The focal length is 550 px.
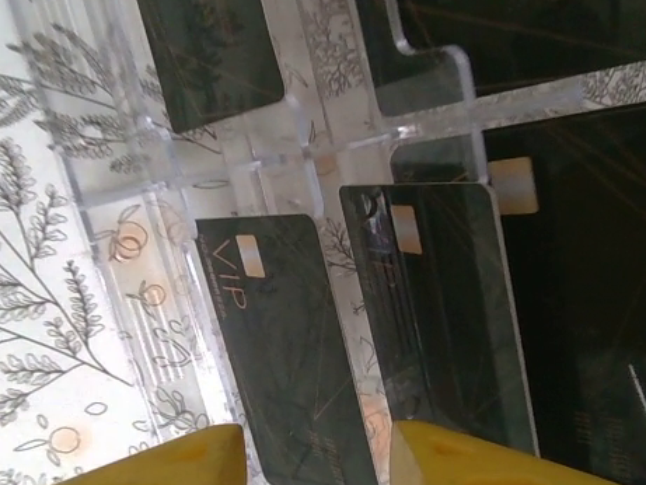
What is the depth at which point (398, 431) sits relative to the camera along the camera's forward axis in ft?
0.284

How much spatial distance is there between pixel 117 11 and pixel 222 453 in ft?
0.454

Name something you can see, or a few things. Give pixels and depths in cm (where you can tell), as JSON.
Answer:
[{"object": "clear acrylic rack", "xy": [268, 149]}, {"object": "flat black credit cards", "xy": [282, 367], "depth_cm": 14.1}]

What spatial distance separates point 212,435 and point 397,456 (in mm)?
30

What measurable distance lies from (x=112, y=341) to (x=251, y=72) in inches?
4.15

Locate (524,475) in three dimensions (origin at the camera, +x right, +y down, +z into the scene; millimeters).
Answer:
(26, 30, 71)

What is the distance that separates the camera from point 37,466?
0.565 ft

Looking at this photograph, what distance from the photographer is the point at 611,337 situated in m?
0.102

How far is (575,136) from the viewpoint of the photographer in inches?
3.81

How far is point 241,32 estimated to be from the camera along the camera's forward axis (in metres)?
0.110

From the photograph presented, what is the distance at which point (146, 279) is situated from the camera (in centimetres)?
17.5

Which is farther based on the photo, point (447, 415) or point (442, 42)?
point (447, 415)

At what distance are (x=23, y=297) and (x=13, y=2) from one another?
0.285 feet

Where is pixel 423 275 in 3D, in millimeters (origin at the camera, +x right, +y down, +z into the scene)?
(22, 7, 120)

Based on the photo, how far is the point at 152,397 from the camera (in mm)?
180

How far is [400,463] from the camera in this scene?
87mm

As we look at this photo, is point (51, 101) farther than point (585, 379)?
Yes

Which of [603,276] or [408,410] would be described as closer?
[603,276]
